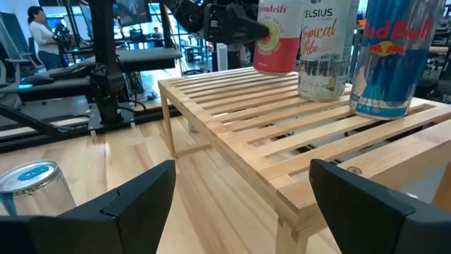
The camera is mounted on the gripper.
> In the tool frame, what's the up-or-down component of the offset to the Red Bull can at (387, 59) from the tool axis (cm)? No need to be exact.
up: 4
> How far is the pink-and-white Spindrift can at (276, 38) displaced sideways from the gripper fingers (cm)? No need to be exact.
right: 6
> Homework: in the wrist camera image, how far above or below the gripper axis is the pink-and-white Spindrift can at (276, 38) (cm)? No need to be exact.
up: 6
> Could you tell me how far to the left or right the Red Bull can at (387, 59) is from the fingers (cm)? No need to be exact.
right: 13
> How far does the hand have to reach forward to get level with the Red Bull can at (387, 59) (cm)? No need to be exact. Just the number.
11
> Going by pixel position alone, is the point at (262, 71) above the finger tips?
yes
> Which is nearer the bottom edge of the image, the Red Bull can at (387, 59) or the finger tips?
the finger tips
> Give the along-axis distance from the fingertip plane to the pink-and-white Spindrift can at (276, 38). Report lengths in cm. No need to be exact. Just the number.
25
